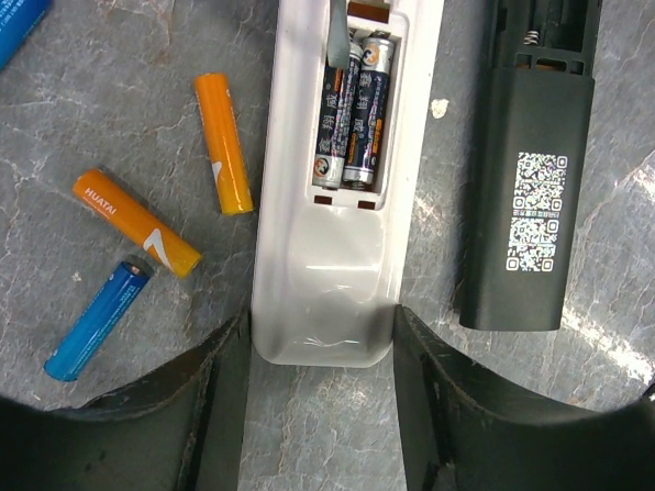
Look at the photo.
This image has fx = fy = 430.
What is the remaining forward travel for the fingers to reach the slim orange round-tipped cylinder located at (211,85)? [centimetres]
4 centimetres.

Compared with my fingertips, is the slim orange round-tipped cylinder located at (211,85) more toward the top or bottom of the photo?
Top.

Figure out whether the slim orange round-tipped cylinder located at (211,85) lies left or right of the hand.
Left.

